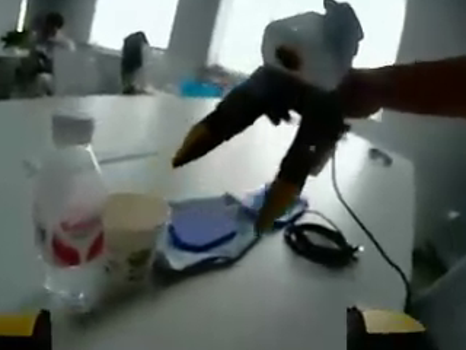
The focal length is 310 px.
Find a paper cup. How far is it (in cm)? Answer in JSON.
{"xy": [136, 219], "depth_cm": 28.4}
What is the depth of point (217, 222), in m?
0.447
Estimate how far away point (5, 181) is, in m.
0.440
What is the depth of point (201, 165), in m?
0.683
